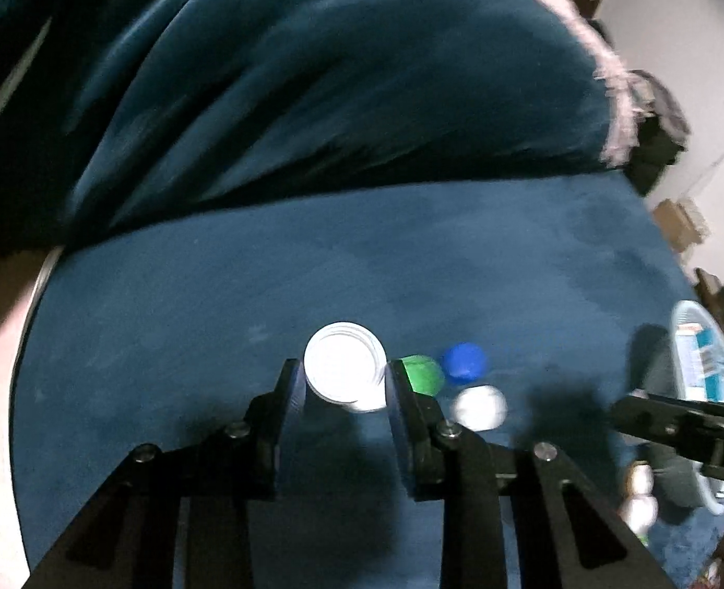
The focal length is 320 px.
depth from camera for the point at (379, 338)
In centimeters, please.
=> Somewhere near 21.5 centimeters.
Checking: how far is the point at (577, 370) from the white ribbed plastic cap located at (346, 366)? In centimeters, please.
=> Approximately 23.2 centimeters.
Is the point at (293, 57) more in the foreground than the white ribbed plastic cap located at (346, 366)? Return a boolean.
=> false
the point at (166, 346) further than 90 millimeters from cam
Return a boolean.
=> true
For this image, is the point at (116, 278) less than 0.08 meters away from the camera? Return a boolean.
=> false
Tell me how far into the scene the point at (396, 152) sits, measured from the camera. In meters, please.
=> 0.267 meters from the camera.
